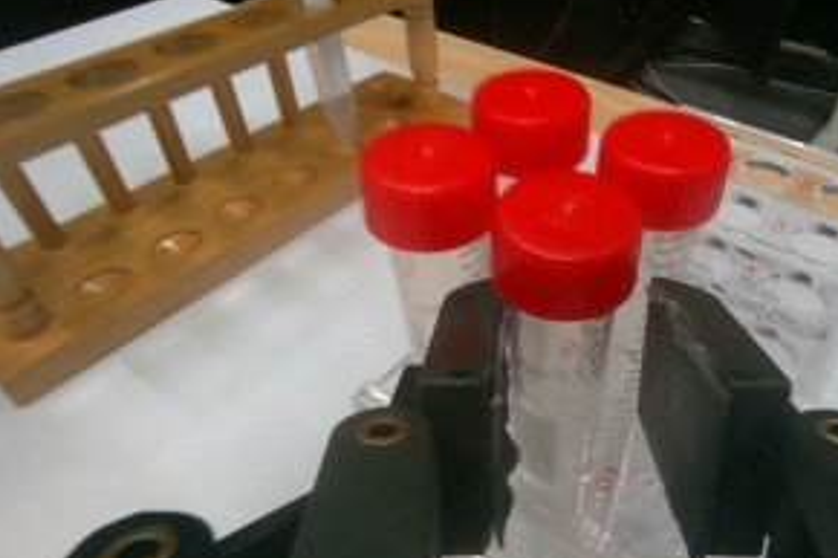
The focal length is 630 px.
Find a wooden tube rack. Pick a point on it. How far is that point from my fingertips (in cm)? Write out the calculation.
Where the fingertips would meet: at (563, 336), depth ≈ 11.2 cm
Wooden tube rack: at (47, 302), depth ≈ 22.6 cm
Ahead = object depth - fingertip depth = 22.6 - 11.2 = 11.4 cm
Right of the fingertips ≈ -17.8 cm
Down from the fingertips ≈ -0.6 cm
Straight-line distance = sqrt(ahead^2 + right^2 + down^2) = sqrt(11.4^2 + (-17.8)^2 + (-0.6)^2) = 21.1 cm
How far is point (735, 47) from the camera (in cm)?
162.7
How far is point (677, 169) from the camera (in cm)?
9.3
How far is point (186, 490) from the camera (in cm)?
19.1
